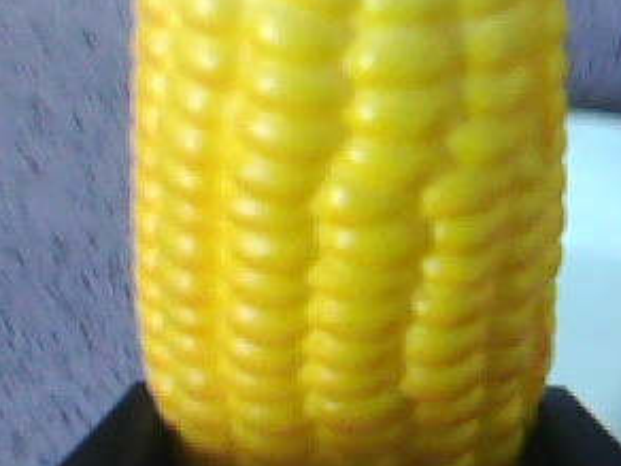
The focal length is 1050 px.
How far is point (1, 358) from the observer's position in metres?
0.318

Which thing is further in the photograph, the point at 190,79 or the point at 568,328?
the point at 568,328

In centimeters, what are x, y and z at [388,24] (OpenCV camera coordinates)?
(0.6, -1.5, 7.5)

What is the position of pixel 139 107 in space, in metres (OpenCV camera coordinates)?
(-0.015, -0.011, 0.091)

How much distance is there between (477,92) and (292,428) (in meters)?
0.034

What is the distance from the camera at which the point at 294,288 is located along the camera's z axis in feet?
0.280

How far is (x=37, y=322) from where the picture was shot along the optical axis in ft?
1.033

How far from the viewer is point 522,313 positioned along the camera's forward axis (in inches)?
3.64

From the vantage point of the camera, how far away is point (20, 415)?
1.023 feet

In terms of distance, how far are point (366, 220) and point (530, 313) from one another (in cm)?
2.1

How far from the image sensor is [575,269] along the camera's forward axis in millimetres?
237

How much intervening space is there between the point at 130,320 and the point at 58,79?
81 millimetres

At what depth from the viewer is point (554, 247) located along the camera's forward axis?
95 mm

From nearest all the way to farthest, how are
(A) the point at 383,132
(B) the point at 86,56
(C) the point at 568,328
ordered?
(A) the point at 383,132 < (C) the point at 568,328 < (B) the point at 86,56

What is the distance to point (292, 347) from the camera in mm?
89

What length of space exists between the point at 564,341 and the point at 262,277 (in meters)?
0.166

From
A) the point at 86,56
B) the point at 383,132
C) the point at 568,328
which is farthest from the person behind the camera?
the point at 86,56

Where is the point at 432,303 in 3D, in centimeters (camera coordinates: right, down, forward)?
(1.0, 0.6, 8.6)

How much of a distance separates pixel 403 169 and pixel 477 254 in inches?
0.42

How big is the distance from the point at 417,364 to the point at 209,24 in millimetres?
33

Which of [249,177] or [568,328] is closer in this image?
[249,177]

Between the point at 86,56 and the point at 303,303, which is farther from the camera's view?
the point at 86,56

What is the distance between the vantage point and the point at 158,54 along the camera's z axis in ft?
0.275
